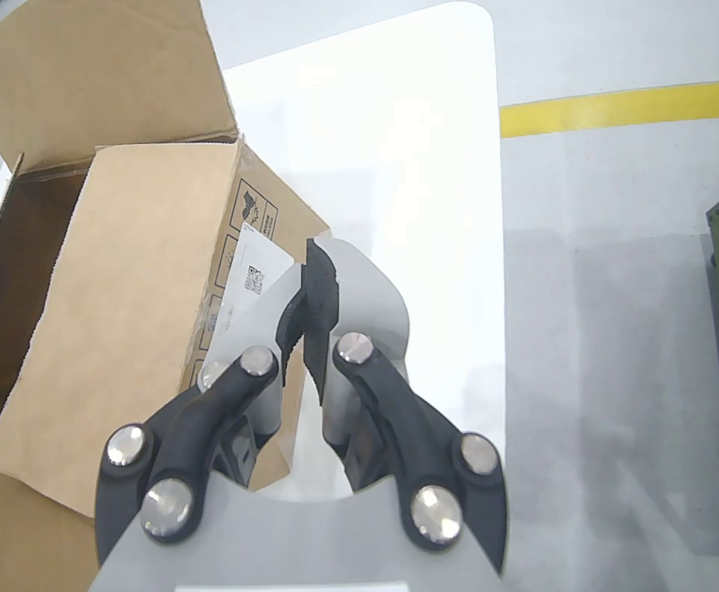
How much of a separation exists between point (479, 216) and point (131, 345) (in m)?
0.282

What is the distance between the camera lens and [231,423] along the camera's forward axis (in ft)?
0.239

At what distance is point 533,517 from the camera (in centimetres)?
77.7

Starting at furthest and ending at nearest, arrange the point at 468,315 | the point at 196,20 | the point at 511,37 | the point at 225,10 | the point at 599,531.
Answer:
1. the point at 225,10
2. the point at 511,37
3. the point at 599,531
4. the point at 468,315
5. the point at 196,20

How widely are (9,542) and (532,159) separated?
1087 mm

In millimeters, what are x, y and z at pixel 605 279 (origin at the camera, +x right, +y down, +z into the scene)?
(530, -34, 823)

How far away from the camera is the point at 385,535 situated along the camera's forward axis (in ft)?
0.194

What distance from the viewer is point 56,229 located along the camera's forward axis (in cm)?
35.6

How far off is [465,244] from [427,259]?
0.034m

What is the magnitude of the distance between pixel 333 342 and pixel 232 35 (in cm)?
183.3

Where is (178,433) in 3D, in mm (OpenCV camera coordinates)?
(-35, 27, 65)

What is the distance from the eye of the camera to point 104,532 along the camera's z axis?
2.14 inches

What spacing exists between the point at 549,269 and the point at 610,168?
0.927 feet

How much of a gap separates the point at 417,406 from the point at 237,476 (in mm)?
44

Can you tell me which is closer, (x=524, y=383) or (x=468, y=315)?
(x=468, y=315)

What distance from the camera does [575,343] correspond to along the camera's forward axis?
81.7 cm

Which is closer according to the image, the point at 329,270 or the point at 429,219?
the point at 329,270

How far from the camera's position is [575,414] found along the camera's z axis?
793 millimetres

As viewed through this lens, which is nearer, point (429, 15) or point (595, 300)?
point (429, 15)

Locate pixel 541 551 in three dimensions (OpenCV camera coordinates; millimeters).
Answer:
(362, 512, 761)

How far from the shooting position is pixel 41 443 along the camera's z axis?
18.6 centimetres

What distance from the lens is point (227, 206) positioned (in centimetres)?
20.4

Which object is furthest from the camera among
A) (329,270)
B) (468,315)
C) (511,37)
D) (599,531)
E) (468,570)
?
(511,37)
